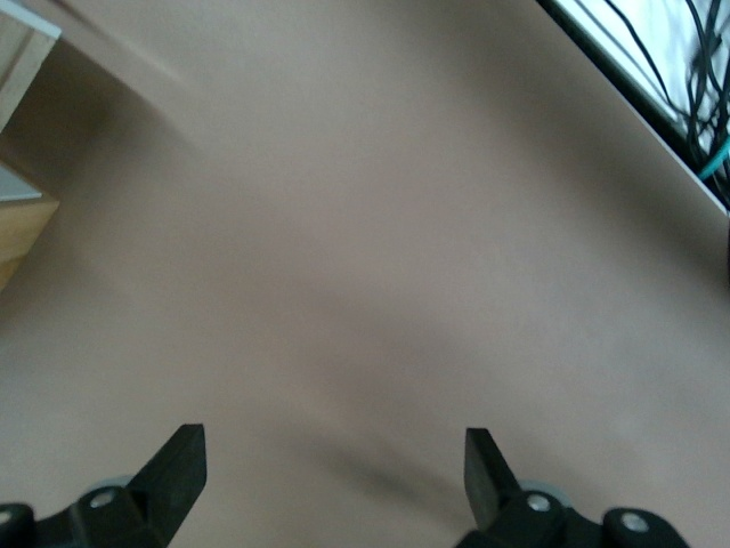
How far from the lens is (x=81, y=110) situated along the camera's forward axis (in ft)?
1.522

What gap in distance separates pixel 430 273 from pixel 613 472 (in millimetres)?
394

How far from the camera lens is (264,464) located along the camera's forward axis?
1.889 feet

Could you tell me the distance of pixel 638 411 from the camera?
591mm

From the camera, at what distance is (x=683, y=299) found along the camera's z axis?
0.557 meters

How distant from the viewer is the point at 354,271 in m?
0.522

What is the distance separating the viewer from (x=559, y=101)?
1.611ft

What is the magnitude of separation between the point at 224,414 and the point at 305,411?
102 mm

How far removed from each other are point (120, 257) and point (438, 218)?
1.210ft

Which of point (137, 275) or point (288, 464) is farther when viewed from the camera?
point (288, 464)

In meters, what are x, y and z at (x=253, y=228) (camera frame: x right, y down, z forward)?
(-0.130, -0.054, 0.504)

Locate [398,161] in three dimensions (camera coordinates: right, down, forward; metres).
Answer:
(0.035, -0.128, 0.496)

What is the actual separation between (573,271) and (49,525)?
0.549m

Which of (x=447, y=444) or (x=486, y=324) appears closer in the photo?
(x=486, y=324)

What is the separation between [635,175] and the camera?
51.6 cm

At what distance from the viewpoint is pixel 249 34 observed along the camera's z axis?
0.457 m

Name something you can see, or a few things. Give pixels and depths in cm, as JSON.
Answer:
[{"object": "cabinet", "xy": [23, 228], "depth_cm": 44.8}]

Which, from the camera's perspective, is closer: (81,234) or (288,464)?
(81,234)
